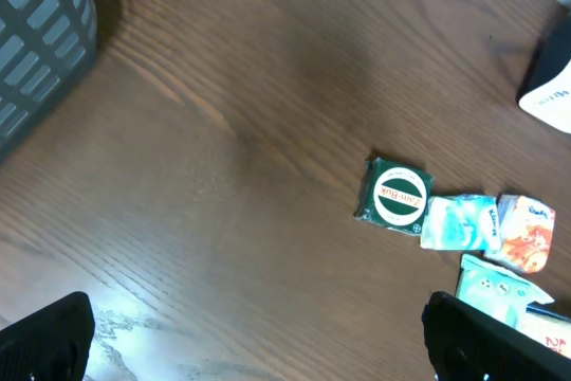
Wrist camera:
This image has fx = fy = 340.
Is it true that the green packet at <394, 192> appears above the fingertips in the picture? Yes.
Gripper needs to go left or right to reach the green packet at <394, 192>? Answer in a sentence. For alignment with the green packet at <394, 192>, the direction of travel is right.
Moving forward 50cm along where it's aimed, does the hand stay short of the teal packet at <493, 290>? No.
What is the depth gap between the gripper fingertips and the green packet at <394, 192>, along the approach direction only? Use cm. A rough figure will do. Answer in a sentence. Projected onto the approach axis, the distance from the fingertips to the green packet at <394, 192> comes to 23cm.
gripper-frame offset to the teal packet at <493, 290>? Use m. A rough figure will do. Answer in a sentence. Using the gripper's own axes, the move from the fingertips to the teal packet at <493, 290> is 0.24m to the right, 0.17m down and 0.20m forward.
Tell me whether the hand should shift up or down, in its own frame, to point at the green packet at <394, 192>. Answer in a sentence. In the gripper's frame, pointing straight at the green packet at <394, 192> requires the gripper to move down.
